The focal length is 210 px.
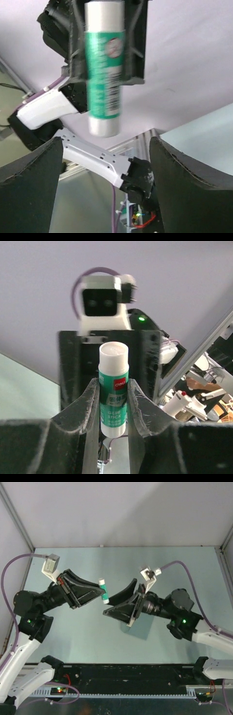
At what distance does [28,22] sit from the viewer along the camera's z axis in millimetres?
586

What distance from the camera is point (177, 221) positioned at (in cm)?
9.5

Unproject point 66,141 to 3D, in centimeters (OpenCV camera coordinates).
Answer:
(-11.7, 5.9, 48.6)

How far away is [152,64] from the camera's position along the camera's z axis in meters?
0.671

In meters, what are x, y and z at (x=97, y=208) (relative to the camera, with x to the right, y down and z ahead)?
(-0.059, 0.287, 0.642)

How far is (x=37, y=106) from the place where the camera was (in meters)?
0.400

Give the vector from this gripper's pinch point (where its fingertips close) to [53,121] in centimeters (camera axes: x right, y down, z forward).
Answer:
(-14.1, -0.6, 34.0)

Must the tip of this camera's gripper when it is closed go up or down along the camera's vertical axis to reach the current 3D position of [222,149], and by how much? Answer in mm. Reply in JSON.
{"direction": "down", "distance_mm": 69}

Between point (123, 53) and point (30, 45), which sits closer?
point (123, 53)

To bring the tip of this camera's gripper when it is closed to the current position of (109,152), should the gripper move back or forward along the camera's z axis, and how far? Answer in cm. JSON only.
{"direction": "forward", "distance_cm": 34.8}

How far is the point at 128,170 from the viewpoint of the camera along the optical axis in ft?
1.559

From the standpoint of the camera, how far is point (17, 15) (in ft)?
1.891

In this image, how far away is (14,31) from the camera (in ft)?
1.969

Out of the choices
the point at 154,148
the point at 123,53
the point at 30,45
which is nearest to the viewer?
the point at 123,53

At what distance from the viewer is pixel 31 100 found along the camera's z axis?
416mm

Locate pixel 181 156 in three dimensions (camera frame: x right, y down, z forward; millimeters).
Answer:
(33, 20, 106)

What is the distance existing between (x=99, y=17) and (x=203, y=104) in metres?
0.714

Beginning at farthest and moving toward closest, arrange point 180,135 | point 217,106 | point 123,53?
point 217,106
point 180,135
point 123,53

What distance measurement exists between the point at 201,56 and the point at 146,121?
0.947ft

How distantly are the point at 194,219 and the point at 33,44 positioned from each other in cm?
66.4

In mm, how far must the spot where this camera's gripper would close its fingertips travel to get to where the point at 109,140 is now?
688

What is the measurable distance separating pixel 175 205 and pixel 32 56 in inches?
25.97

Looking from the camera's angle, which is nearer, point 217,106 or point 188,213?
point 188,213

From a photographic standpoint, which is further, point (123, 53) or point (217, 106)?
point (217, 106)

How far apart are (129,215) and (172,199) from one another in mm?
511

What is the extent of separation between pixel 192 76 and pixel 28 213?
68.8 cm

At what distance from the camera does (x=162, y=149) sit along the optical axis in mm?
121
